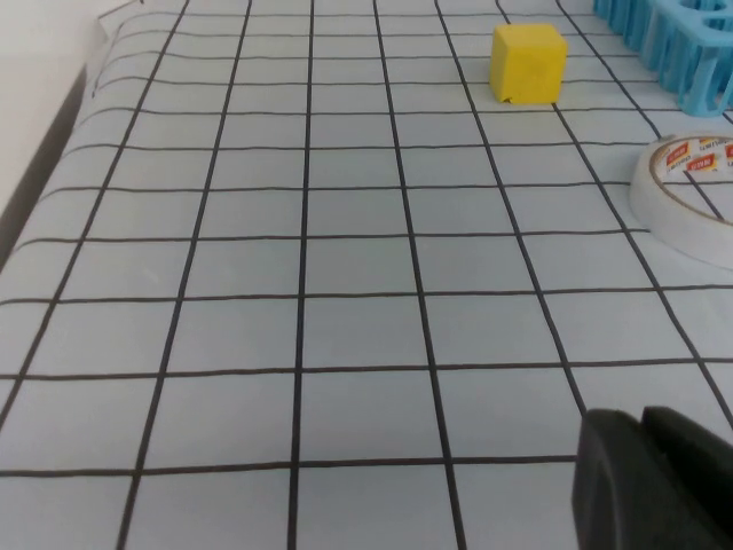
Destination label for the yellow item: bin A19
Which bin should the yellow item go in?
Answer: bin A19
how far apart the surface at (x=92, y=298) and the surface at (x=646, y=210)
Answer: About 25.2cm
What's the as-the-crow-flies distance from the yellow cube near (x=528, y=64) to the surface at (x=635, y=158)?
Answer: About 8.6cm
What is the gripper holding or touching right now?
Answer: nothing
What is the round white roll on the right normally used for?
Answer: sticking things together
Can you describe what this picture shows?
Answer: A white surface with a black grid has a yellow cube, a roll of tape and a light blue plastic item towards the far right, with part of a dark gripper in the lower right corner.
